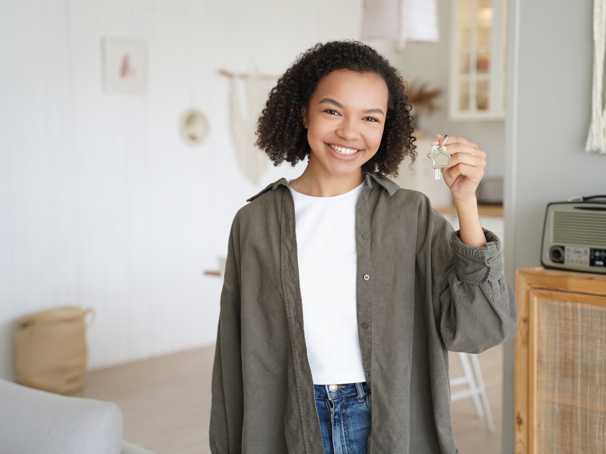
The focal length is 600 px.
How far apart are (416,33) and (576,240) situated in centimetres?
167

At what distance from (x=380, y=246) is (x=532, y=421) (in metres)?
0.97

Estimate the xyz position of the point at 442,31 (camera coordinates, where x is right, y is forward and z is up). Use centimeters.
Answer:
(143, 615, 201)

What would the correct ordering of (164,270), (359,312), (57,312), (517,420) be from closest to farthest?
1. (359,312)
2. (517,420)
3. (57,312)
4. (164,270)

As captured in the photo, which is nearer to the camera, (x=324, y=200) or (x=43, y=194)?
(x=324, y=200)

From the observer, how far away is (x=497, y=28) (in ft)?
16.8

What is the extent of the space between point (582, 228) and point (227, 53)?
3.67m

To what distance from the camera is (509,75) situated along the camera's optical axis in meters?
2.12

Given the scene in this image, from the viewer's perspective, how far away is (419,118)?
6268mm

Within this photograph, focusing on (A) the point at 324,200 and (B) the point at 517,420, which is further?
(B) the point at 517,420

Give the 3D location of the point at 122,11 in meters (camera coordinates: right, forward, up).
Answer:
(-1.29, 4.33, 1.54)

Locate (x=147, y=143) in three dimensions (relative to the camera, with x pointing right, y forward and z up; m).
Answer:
(-1.15, 4.50, 0.62)

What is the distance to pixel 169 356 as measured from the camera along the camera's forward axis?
15.3ft

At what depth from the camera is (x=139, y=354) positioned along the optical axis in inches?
179

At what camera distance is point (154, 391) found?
3857 millimetres

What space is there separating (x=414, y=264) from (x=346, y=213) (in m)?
0.19

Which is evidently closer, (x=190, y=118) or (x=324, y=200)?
(x=324, y=200)

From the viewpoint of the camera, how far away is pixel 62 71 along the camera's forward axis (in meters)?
4.07

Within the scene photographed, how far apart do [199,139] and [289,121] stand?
3.41 meters

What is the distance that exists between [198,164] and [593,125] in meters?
3.37

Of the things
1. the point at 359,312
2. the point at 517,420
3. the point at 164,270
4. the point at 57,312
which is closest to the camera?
the point at 359,312

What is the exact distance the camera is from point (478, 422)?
3.28m

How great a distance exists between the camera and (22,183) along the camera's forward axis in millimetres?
3935
